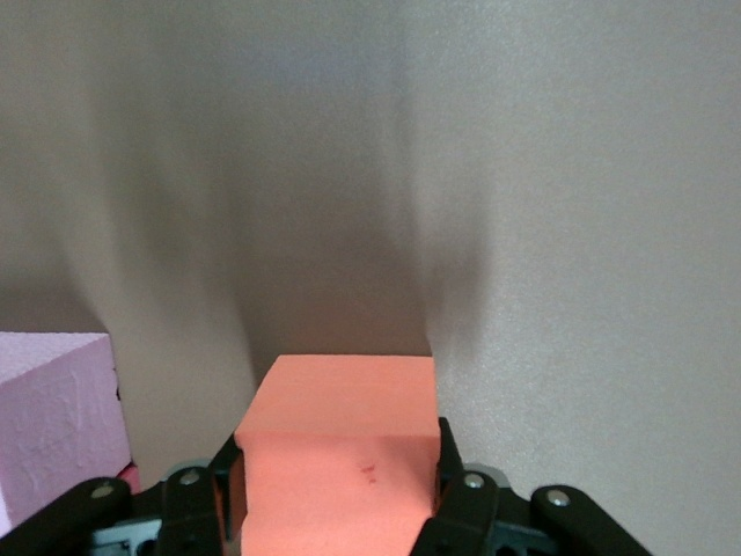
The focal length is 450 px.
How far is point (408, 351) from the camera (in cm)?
17.8
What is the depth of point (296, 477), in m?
0.125
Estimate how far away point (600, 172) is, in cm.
15.8
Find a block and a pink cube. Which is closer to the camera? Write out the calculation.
Block: pixel (342, 453), depth ≈ 12.3 cm
Pink cube: pixel (52, 418), depth ≈ 15.7 cm
Comparison: 12.3 < 15.7
Closer: block
